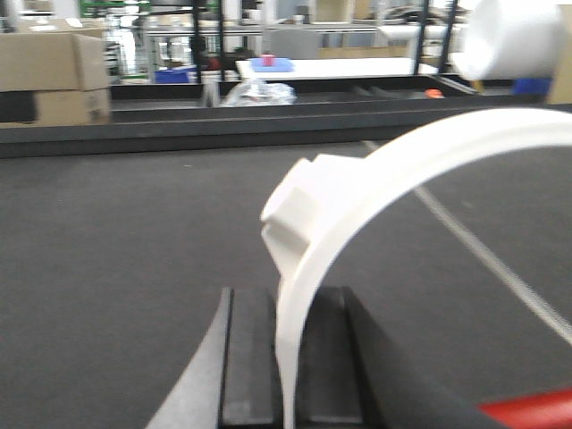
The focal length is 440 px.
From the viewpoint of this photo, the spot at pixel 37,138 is 45 in away.
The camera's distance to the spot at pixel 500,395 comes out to 19 in.
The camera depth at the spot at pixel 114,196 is 37 in.
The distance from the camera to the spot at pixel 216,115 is 53 in.
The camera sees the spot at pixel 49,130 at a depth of 45 in.
